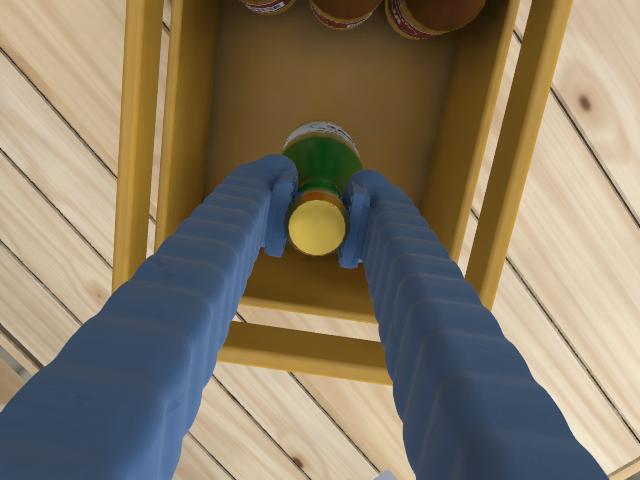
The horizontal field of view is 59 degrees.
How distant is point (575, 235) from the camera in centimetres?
57.9

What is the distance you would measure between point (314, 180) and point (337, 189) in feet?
0.043

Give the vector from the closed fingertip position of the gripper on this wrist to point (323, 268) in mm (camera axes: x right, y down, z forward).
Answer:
(5, 43, 227)

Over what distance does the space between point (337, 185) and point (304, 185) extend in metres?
0.020

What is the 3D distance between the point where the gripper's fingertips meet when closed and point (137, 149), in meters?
0.109

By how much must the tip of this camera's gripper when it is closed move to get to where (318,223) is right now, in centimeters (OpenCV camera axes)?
(0.1, 0.9, -4.0)

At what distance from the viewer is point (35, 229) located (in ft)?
2.865

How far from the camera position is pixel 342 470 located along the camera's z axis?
99.7 cm

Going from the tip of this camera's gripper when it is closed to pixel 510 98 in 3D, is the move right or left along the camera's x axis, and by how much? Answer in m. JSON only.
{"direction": "right", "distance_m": 0.115}

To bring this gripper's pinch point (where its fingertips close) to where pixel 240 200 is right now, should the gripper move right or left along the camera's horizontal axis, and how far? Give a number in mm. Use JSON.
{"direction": "left", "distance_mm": 30}

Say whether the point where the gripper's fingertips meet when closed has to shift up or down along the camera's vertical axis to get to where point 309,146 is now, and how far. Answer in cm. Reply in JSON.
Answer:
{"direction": "up", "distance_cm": 4.0}

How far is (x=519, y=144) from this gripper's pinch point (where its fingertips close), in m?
0.119

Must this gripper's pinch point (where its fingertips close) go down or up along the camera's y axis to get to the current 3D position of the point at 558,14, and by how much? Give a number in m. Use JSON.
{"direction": "up", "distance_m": 0.101}

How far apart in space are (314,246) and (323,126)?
0.163m

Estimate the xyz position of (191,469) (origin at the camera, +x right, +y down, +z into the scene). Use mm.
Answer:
(-226, 403, 999)

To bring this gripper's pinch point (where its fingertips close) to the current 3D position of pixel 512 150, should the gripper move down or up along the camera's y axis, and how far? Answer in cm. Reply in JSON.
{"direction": "up", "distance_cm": 3.5}

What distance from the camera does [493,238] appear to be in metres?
0.333

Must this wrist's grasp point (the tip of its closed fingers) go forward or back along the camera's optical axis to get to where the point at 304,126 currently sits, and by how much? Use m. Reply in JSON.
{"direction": "forward", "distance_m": 0.122}

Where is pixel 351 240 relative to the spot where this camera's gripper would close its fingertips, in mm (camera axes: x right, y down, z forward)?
(16, 17, -30)

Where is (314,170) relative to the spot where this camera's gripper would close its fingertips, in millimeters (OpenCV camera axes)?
(-2, -22, 13)
